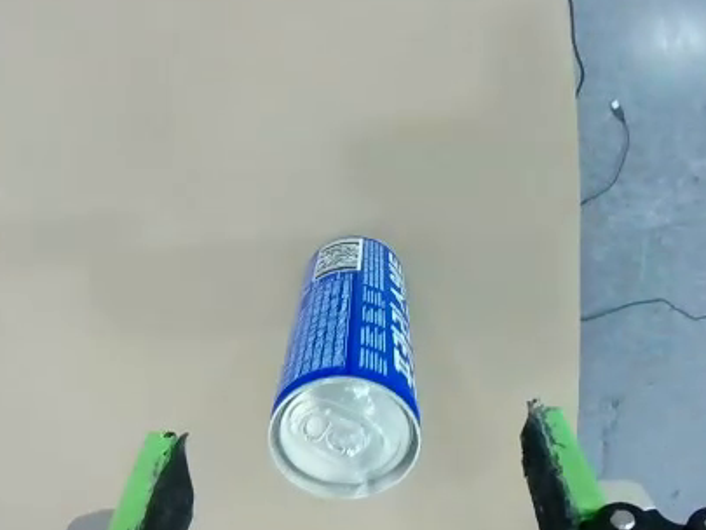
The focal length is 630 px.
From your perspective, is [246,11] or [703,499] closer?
[246,11]

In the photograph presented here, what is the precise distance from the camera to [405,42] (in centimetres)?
28.1

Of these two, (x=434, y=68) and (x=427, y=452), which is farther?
(x=427, y=452)

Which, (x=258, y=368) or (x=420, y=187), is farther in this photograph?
(x=258, y=368)

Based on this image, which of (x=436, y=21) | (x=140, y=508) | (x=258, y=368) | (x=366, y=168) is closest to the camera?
(x=140, y=508)

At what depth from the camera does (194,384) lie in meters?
0.36

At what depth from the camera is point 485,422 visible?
1.186ft

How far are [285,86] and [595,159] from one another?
1.05 m

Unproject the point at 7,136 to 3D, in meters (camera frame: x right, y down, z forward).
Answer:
(-0.187, -0.069, 0.301)

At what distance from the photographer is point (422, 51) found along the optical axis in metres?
0.28

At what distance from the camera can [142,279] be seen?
1.087 feet

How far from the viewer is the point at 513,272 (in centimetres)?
32.4

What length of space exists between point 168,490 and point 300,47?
21.7 cm

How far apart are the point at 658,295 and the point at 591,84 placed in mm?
504

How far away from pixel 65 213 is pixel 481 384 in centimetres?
25.2

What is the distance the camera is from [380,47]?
283 millimetres

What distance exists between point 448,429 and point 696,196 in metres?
1.12

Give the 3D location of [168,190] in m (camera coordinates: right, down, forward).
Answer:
(-0.095, -0.038, 0.312)

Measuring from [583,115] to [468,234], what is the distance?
978 millimetres

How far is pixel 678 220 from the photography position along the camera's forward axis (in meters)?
1.24

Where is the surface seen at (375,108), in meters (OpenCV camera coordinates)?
(0.011, -0.075, 0.294)

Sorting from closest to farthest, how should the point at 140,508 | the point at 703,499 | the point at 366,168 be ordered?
the point at 140,508 → the point at 366,168 → the point at 703,499

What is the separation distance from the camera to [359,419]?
0.669ft
